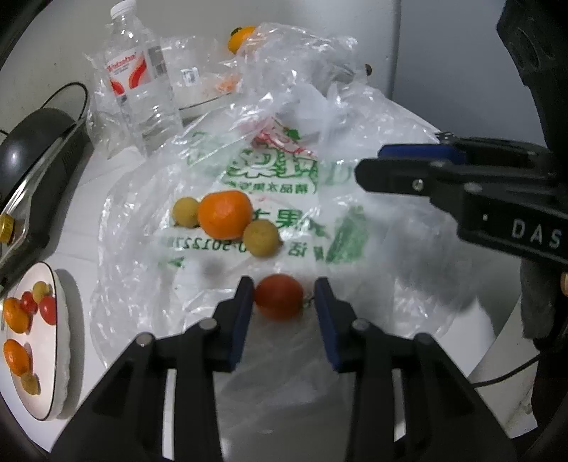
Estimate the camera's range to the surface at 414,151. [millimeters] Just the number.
110
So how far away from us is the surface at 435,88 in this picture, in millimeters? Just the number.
332
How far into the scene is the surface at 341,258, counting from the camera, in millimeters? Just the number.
148
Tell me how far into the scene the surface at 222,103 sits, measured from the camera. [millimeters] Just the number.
294
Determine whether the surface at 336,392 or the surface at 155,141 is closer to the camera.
surface at 336,392
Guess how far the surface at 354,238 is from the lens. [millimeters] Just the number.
156
